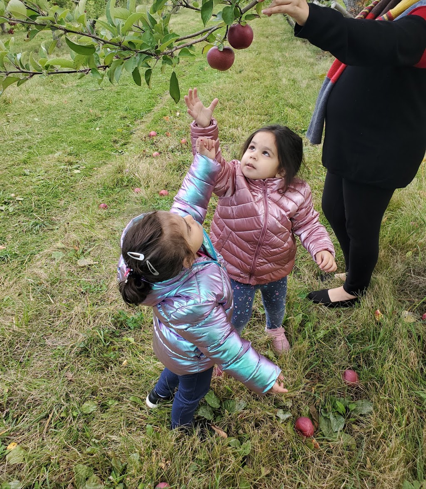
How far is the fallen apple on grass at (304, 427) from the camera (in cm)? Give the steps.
Endpoints: (306, 416), (306, 437)
Actual span: about 9.9 cm
Span in pixels = 437 - 416 = 21 px
Focal length: about 350 px
Distance = focal length * actual span / span in pixels = 350 * 9.9 / 21 = 165.0 cm
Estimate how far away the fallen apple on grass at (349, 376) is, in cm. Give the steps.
Endpoints: (342, 377), (358, 377)
Actual span: about 8.7 cm
Span in pixels = 358 - 342 = 16 px
Distance = focal length * actual span / span in pixels = 350 * 8.7 / 16 = 190.3 cm
